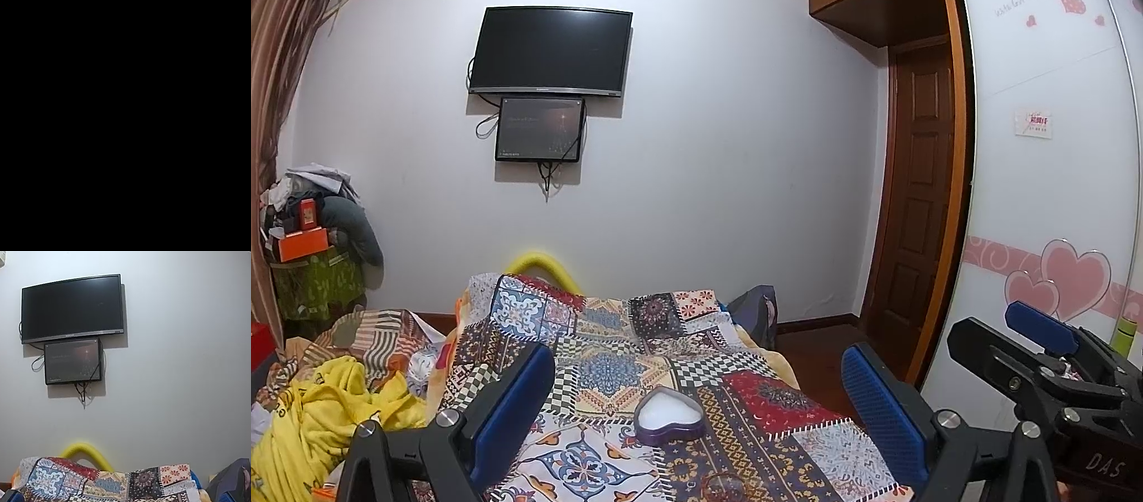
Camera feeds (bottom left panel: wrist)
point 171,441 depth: 1.66 metres
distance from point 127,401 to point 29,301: 1.02 metres
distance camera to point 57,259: 1.73 metres
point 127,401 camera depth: 1.68 metres
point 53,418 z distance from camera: 1.69 metres
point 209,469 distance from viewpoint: 1.65 metres
